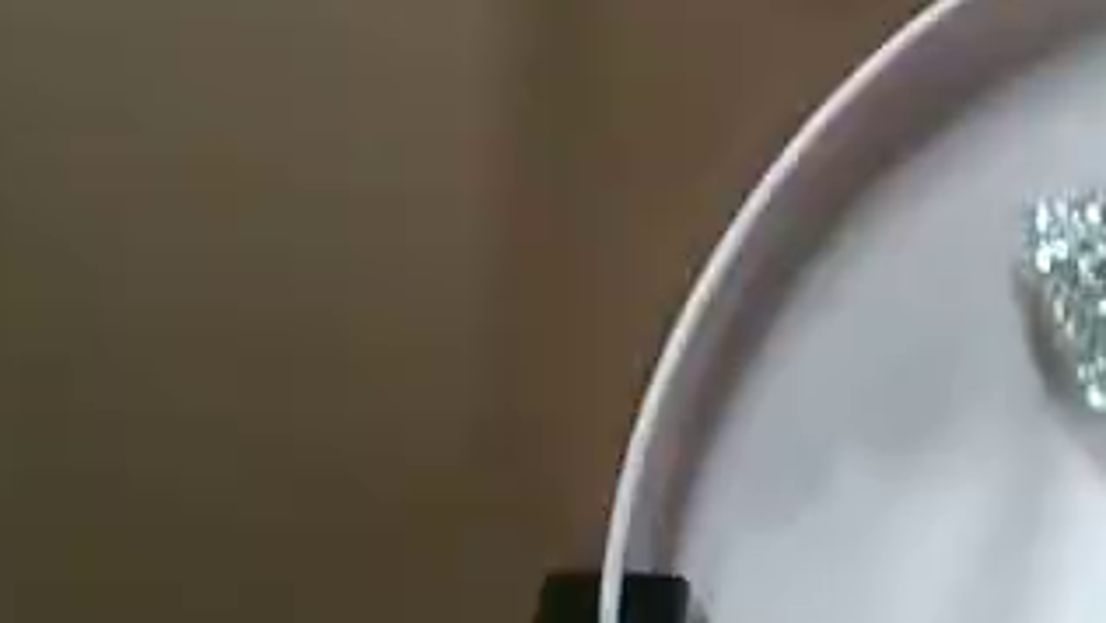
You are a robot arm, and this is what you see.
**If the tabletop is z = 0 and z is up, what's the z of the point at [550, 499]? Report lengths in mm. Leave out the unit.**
0

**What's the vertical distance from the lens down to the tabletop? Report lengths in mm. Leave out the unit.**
156

